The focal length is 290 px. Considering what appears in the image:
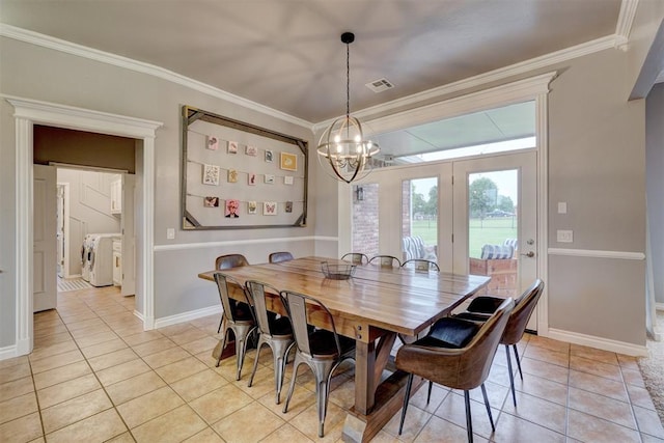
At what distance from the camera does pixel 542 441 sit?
5.49 feet

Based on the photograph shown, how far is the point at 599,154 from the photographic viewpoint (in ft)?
9.32

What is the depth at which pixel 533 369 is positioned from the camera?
2.47 meters

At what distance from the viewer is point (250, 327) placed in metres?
2.41

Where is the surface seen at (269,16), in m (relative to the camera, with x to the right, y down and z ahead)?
(-0.53, -1.74, 2.48)

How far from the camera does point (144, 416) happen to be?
6.20ft

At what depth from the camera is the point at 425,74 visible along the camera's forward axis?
3.44 meters

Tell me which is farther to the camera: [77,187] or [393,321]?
[77,187]

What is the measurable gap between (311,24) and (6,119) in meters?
2.84

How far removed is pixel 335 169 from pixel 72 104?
269 centimetres

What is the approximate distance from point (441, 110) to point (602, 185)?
1.90 meters

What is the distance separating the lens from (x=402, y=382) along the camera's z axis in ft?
6.73

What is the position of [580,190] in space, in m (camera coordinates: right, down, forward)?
(2.48, -0.31, 2.93)

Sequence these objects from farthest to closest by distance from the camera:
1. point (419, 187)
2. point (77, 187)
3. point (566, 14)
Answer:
point (77, 187) → point (419, 187) → point (566, 14)

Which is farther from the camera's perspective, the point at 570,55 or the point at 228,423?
the point at 570,55

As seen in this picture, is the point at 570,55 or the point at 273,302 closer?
the point at 273,302

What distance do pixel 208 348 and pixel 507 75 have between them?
436cm

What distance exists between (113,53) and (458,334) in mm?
4153

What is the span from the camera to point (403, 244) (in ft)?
14.0

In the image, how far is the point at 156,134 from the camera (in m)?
3.40

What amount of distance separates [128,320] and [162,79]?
2950 millimetres

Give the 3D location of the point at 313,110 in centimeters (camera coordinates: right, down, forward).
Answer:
(-29, -175, 462)

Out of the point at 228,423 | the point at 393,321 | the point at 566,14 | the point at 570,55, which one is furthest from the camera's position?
the point at 570,55
